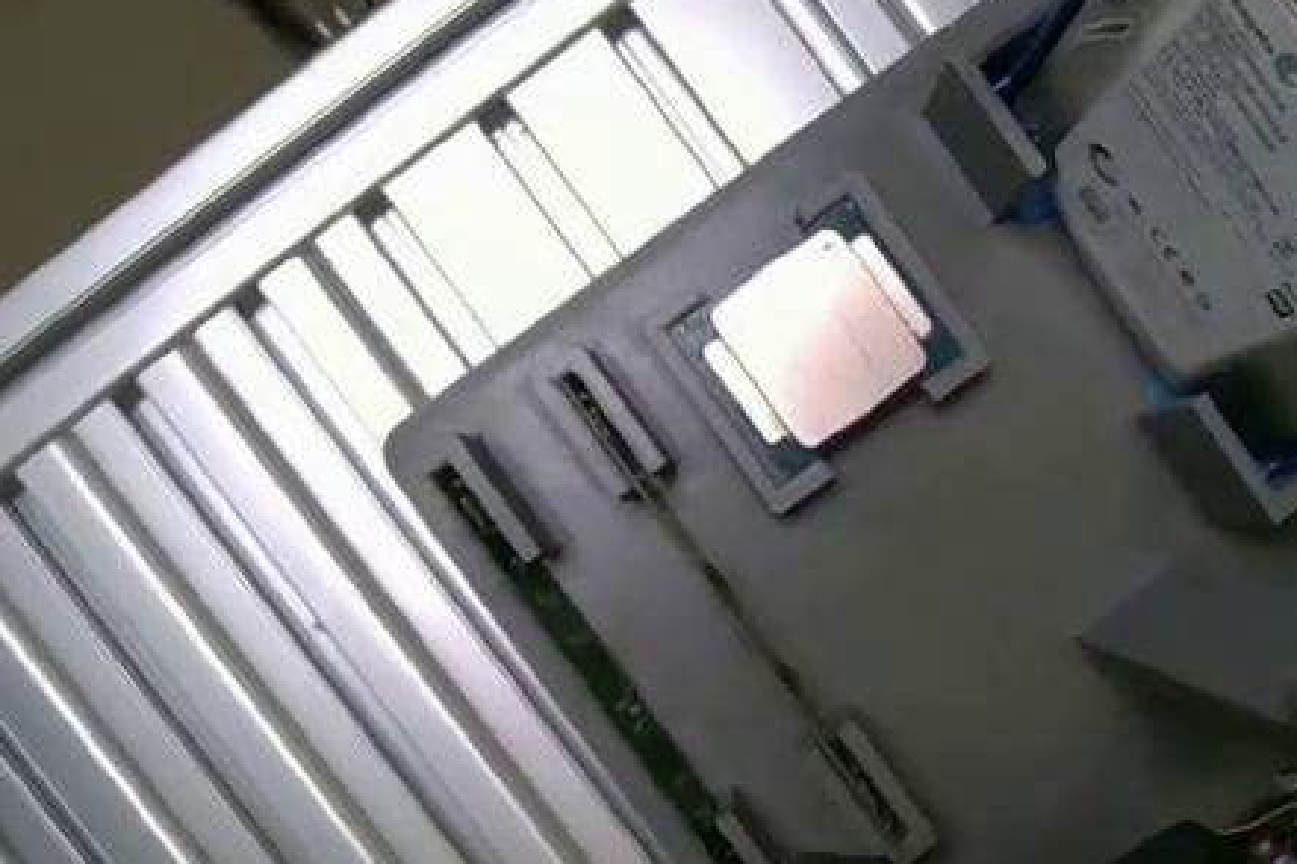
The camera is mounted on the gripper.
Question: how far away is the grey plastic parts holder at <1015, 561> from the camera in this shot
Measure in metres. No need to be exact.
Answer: Around 0.29 m

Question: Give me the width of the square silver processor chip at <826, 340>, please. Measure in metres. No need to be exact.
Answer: Around 0.04 m

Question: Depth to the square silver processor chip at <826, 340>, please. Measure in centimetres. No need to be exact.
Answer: Around 28 cm

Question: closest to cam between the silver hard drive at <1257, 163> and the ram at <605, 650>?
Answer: The silver hard drive

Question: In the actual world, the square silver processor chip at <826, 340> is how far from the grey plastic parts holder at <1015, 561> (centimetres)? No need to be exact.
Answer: Around 7 cm

